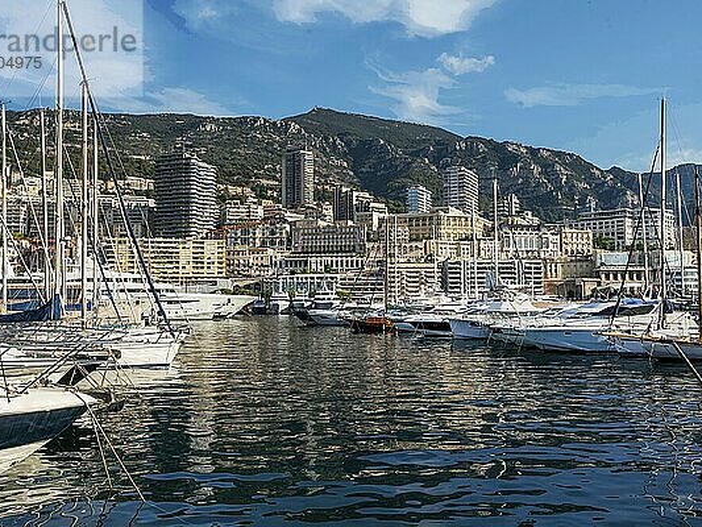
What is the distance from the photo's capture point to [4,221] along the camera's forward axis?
31.6 meters

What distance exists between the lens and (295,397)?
2283 cm

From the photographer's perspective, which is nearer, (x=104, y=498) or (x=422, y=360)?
(x=104, y=498)

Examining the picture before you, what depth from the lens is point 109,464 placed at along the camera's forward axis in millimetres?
13989

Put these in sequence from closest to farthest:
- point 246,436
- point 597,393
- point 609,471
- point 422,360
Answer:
1. point 609,471
2. point 246,436
3. point 597,393
4. point 422,360

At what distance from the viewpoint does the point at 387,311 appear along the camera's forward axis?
69982 millimetres

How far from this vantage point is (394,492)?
1220cm

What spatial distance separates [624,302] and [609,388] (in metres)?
23.4

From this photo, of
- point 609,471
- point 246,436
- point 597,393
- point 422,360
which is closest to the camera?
point 609,471

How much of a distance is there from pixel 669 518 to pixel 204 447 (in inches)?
319

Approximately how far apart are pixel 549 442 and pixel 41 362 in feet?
46.0

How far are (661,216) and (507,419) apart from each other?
35.0 metres

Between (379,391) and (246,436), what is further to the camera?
(379,391)

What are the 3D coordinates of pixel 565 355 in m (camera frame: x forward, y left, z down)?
(38.03, -9.46, 4.04)

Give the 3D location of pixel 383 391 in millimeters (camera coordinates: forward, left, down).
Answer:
(24186, -925, 3611)

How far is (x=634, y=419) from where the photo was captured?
18.9 meters

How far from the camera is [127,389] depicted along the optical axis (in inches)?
941

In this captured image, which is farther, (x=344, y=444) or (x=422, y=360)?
(x=422, y=360)

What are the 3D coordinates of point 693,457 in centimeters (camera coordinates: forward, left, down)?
(1454, -576, 327)

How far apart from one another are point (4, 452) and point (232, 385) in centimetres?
1403

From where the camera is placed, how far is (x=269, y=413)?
64.6ft

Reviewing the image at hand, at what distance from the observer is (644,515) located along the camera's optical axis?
11058 mm

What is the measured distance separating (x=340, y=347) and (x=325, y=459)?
101ft
